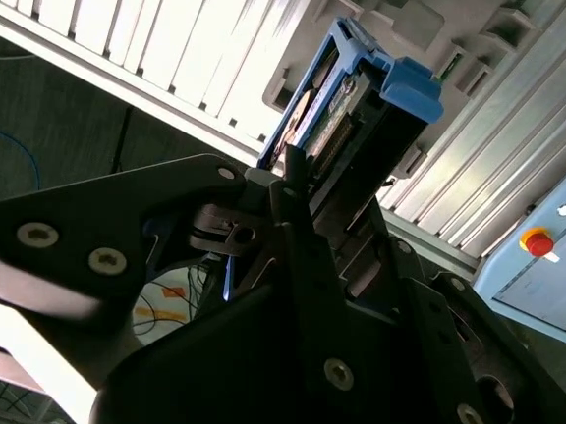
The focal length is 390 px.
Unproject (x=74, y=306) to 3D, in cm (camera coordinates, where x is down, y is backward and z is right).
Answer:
(1.6, -6.7, -3.6)

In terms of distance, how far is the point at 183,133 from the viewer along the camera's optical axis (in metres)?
1.355

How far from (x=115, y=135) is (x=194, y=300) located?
69.3 centimetres

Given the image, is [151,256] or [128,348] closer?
[128,348]

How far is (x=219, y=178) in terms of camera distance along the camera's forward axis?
108 mm

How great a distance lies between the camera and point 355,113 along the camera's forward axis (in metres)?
0.129

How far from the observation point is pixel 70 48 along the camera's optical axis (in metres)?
0.443

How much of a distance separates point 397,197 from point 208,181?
44.2 cm

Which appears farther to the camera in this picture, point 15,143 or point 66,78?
point 15,143

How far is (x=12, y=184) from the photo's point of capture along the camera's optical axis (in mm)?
1523

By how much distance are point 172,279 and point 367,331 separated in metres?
1.525

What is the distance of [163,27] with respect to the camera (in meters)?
0.425

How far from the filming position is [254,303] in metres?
0.081

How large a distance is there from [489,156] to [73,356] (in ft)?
1.663

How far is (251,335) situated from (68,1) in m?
0.480

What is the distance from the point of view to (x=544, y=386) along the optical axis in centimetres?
9.1

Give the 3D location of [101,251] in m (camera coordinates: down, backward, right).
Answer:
(0.007, -0.073, -0.034)

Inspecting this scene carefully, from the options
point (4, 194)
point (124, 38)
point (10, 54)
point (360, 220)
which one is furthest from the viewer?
point (4, 194)

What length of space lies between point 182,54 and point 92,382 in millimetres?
435

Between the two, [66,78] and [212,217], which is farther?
[66,78]

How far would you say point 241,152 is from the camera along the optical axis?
1.618ft

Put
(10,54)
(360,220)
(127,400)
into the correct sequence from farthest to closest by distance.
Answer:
(10,54), (360,220), (127,400)

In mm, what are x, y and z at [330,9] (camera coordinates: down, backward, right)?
(-204, -389, 48)
